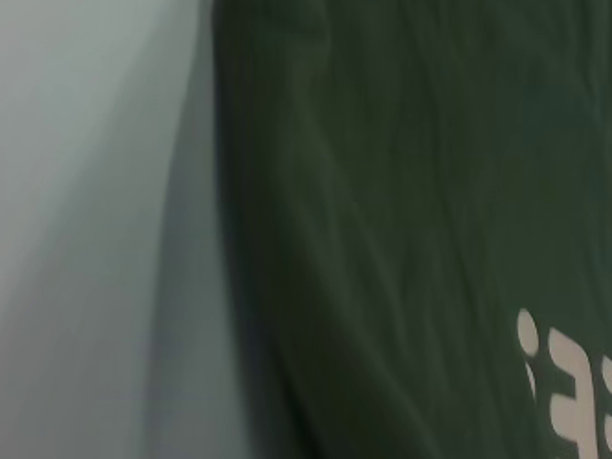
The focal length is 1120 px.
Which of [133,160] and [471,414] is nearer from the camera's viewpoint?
[133,160]

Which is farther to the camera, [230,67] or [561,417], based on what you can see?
[561,417]

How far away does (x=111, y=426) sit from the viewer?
0.630 feet

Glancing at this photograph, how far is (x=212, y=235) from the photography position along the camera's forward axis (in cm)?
22.4

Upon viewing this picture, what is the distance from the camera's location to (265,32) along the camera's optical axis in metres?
0.237

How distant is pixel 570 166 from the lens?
1.266ft

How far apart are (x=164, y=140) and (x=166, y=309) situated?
3.3 centimetres

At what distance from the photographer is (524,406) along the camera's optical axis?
31.8 cm

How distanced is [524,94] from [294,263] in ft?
0.519

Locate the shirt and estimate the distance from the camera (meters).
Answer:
(482, 100), 0.333 meters

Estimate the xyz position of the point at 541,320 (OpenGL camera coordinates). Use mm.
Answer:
(72, -28, -342)

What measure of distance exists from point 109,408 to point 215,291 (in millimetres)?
37

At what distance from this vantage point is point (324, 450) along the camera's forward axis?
9.29 inches

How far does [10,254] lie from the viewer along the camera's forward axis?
0.595 feet

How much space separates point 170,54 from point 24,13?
0.037 metres

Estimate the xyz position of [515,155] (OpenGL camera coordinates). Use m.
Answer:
(0.065, 0.023, -0.347)

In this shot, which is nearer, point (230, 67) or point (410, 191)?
point (230, 67)

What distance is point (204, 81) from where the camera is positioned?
0.759 feet
